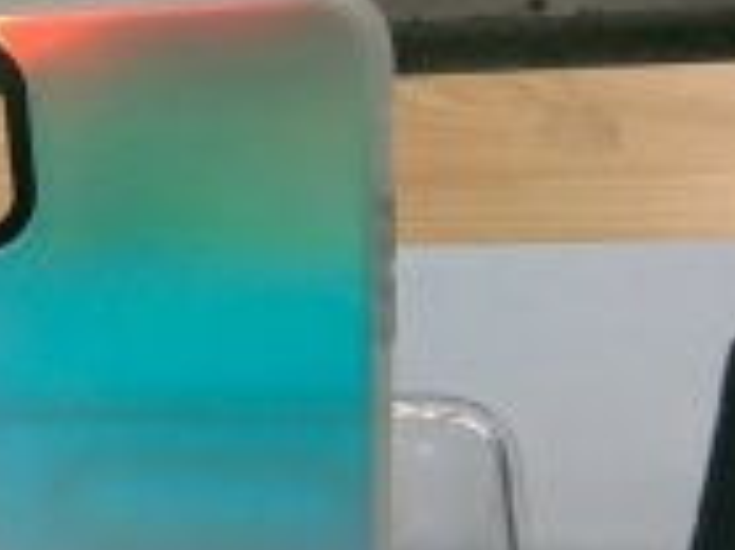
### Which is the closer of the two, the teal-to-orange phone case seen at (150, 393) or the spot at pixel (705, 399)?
The teal-to-orange phone case seen at (150, 393) is nearer.

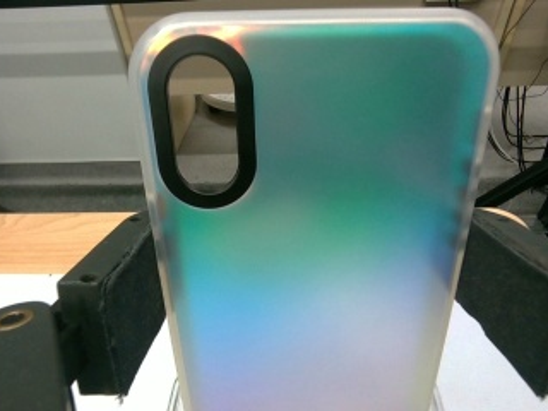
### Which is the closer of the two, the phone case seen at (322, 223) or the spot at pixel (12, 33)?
The phone case seen at (322, 223) is nearer.

